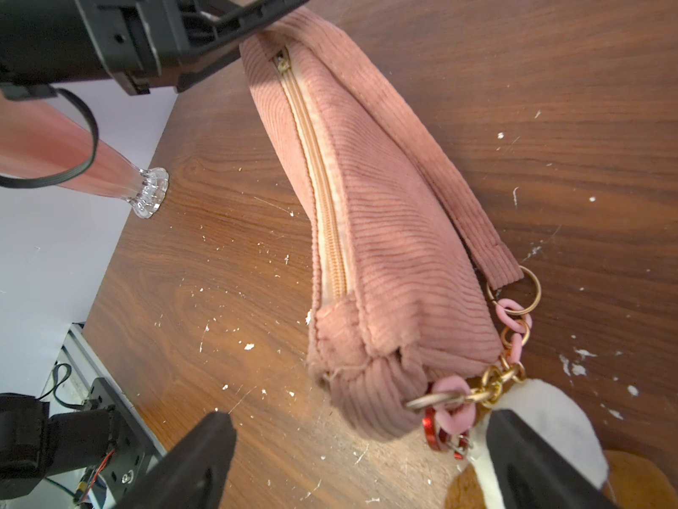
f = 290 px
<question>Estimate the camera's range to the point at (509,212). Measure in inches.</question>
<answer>Approx. 8.1 inches.</answer>
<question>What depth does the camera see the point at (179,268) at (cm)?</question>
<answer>Approx. 45.5 centimeters.</answer>
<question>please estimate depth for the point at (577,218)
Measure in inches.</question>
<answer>Approx. 7.1 inches.</answer>
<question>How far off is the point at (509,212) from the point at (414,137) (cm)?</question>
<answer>Approx. 8.7 centimeters.</answer>
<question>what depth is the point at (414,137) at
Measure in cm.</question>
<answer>Approx. 20.1 centimeters.</answer>
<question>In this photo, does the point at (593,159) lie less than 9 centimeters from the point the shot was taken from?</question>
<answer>No.</answer>
